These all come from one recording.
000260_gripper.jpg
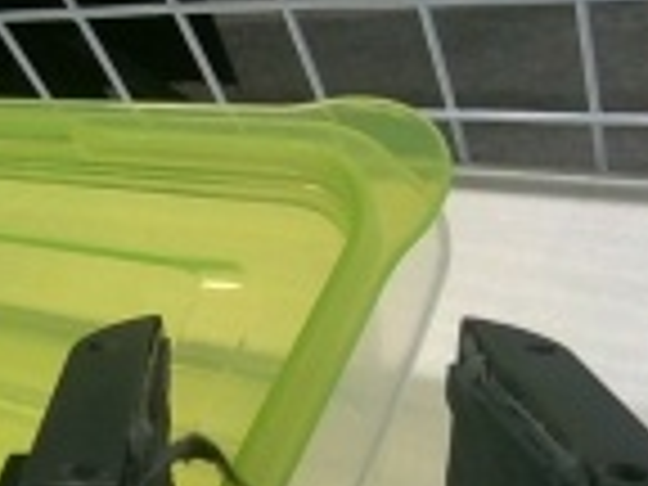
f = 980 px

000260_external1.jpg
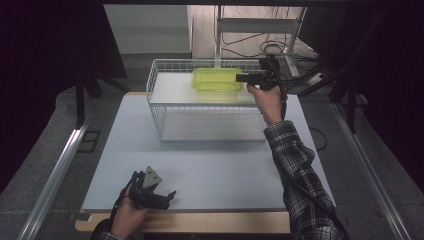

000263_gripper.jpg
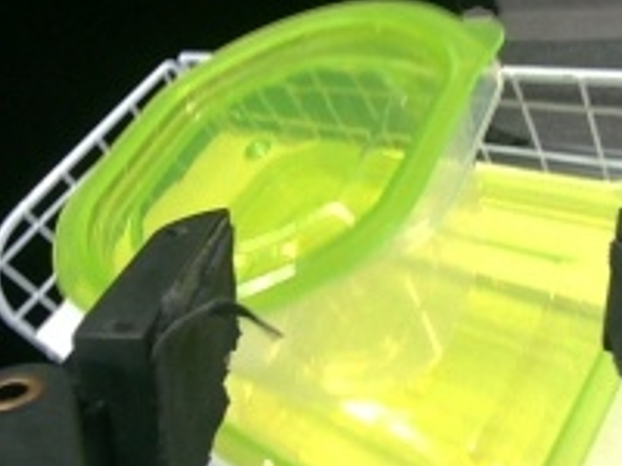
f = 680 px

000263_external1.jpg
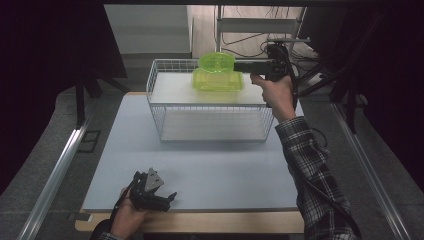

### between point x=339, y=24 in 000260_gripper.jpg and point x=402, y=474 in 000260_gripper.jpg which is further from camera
point x=339, y=24 in 000260_gripper.jpg

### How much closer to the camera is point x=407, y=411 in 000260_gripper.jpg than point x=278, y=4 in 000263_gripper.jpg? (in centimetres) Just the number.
122.8

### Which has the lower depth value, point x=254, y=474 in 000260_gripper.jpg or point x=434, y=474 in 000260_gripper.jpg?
point x=254, y=474 in 000260_gripper.jpg

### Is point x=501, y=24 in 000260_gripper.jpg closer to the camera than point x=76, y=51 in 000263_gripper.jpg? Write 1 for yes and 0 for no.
0

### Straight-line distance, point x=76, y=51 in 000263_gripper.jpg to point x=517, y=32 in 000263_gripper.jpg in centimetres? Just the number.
113.9

